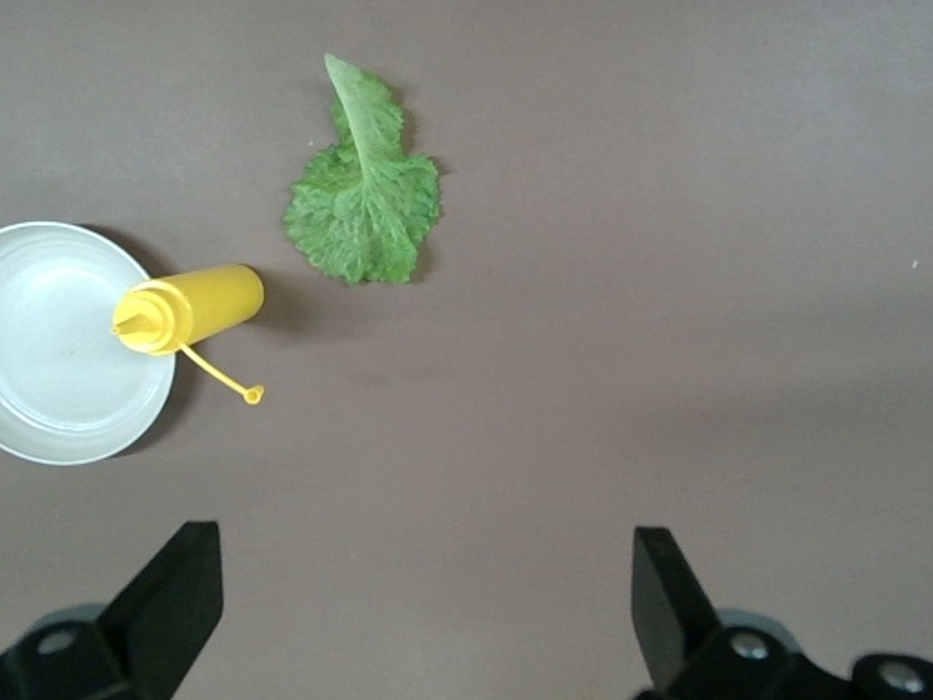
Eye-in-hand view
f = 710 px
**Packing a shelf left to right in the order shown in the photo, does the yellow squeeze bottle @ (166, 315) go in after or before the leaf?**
before

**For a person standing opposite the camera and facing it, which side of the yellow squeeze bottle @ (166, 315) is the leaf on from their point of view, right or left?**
left

